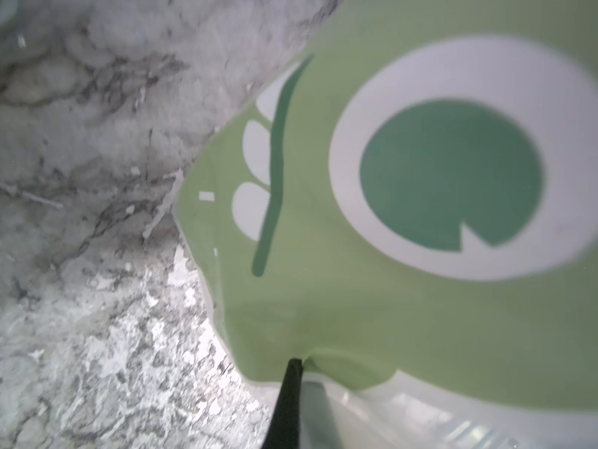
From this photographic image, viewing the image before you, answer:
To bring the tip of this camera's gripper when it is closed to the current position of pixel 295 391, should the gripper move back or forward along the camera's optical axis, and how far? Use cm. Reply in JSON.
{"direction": "back", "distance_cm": 1.9}

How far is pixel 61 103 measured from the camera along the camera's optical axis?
0.472ft

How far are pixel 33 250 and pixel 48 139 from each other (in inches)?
2.36

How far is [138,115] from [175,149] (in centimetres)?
2.7

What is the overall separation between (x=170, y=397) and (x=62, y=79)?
196 millimetres

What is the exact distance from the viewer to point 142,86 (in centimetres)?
15.8

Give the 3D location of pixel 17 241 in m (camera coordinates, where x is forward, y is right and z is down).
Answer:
(0.140, -0.158, 0.009)

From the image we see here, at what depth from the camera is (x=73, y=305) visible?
0.490 ft

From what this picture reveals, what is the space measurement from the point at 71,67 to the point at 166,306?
144mm

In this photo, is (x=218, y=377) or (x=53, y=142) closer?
(x=53, y=142)

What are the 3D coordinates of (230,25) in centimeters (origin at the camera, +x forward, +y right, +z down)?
(17.5, -4.7, -12.8)

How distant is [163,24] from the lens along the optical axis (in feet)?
0.527

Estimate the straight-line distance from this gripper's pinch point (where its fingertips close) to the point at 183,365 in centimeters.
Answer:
11.9

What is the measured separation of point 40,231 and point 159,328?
3.37 inches

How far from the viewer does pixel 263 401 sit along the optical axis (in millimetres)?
193

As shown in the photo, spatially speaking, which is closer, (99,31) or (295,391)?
(295,391)

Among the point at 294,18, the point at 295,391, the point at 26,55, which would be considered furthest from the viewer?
the point at 294,18

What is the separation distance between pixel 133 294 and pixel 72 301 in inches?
1.24

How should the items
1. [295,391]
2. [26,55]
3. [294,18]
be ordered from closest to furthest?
[295,391] < [26,55] < [294,18]

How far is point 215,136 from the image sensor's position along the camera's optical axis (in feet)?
0.571

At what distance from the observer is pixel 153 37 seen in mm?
159

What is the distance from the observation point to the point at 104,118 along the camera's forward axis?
0.151 metres

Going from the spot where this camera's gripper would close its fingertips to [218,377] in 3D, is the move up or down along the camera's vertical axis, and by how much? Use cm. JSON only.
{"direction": "down", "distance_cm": 5.3}

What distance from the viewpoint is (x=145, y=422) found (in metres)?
0.165

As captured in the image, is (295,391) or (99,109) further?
(99,109)

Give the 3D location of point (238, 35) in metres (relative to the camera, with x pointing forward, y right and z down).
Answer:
(0.177, -0.042, -0.123)

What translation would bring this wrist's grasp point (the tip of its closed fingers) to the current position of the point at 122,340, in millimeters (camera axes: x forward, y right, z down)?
(65, -113, 18)
